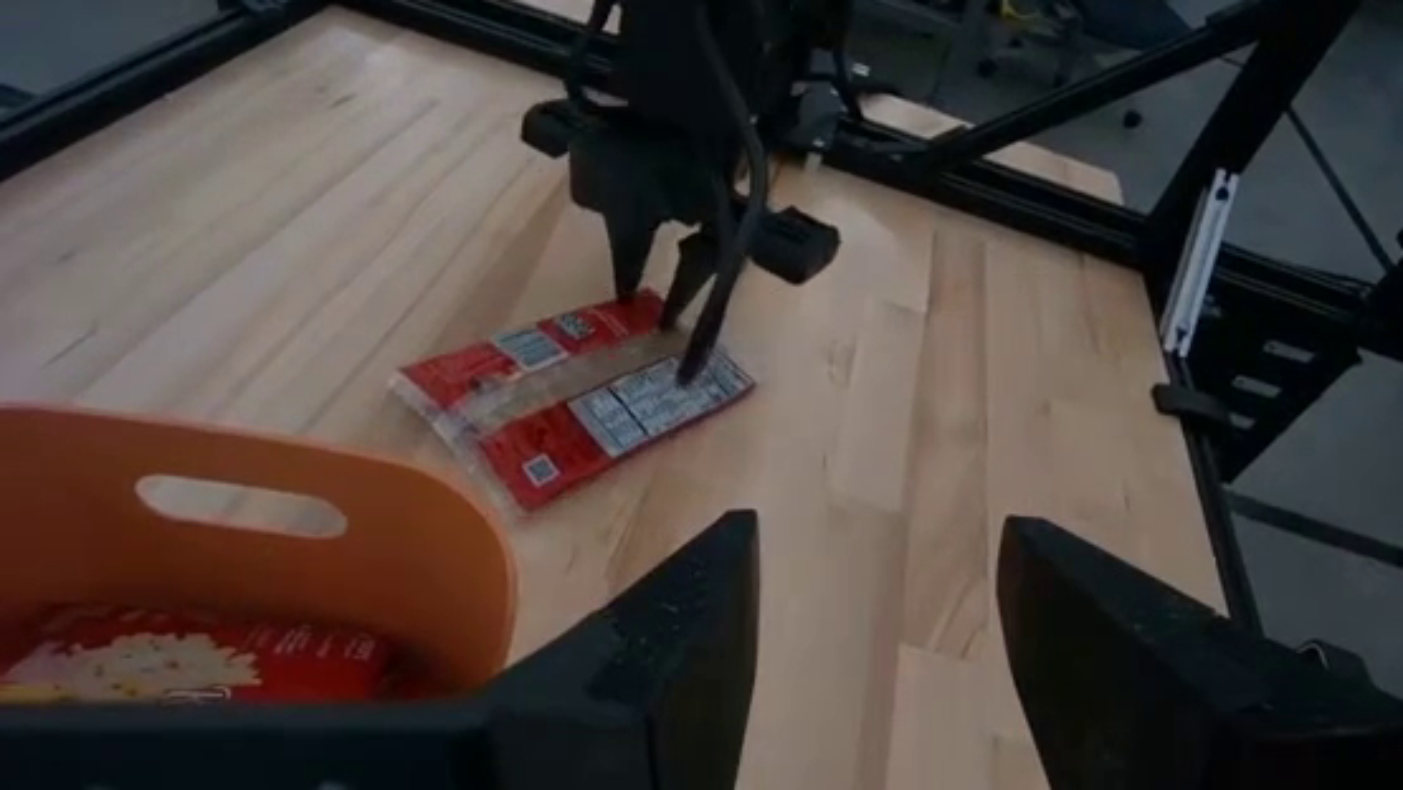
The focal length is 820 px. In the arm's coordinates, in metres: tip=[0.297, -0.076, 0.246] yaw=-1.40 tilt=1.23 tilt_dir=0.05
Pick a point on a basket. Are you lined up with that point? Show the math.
Basket: pixel (257, 532)
Going straight down, the gripper lands: below the image
Gap right in the image ≈ -0.147 m
Gap up in the image ≈ 0.102 m
Image right, in the arm's axes = (cos(yaw), sin(yaw)) = (cos(-1.40), sin(-1.40)) = (0.170, -0.985)
Image up, in the arm's axes = (-sin(yaw), cos(yaw)) = (0.985, 0.170)
Move = gap right × image right + gap up × image up = -0.147 × (0.170, -0.985) + 0.102 × (0.985, 0.170) = (0.075, 0.162) m
Goal = tip + move = (0.297, -0.076) + (0.075, 0.162) = (0.372, 0.086) m
Length of the move = √(0.075² + 0.162²) = 0.179 m
Lined up (within 0.02 m)? 0.179 ≥ 0.02, so no
